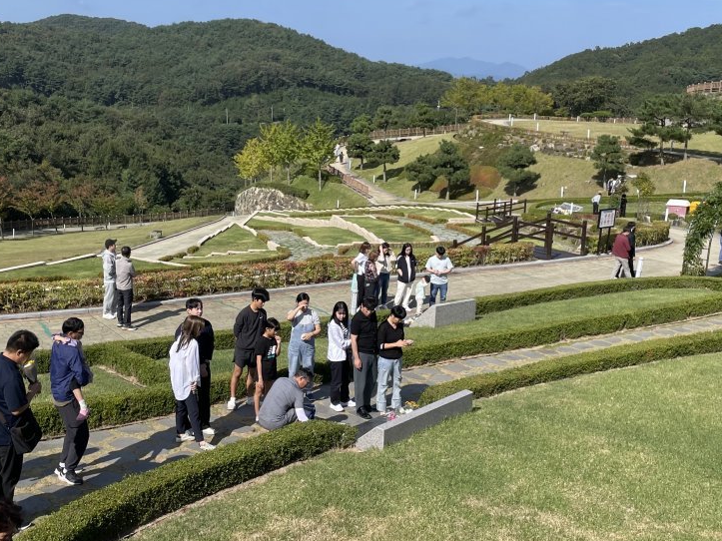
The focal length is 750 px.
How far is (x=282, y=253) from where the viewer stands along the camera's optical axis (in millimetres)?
25466

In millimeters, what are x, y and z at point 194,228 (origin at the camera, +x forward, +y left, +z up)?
(38881, 8779, 2230)

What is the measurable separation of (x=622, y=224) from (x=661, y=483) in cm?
2524

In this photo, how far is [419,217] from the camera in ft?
130

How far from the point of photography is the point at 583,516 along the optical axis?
8.05 m

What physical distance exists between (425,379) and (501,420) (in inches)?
94.4

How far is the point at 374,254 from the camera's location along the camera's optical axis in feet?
51.0

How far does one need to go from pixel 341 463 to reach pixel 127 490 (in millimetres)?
2692

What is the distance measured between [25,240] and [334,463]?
36.5 meters

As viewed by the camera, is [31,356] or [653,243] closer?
[31,356]

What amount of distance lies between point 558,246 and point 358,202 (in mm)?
30517

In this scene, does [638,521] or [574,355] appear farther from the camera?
[574,355]

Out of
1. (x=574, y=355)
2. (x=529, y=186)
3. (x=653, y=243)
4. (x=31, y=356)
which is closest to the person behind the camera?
(x=31, y=356)

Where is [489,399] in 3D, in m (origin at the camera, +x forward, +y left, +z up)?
(11.88, -1.96, -1.99)

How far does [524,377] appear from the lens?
12554 mm

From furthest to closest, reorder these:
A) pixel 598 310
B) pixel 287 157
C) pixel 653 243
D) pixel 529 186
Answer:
pixel 287 157, pixel 529 186, pixel 653 243, pixel 598 310

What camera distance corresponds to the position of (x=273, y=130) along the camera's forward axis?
78.9 meters

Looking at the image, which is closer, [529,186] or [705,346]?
[705,346]

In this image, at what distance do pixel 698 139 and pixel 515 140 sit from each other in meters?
13.7

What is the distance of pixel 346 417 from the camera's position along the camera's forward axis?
10739mm

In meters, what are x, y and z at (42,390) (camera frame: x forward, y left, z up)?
(11.53, 5.02, -1.90)

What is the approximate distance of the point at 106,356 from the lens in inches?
516

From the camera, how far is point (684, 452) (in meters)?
9.90
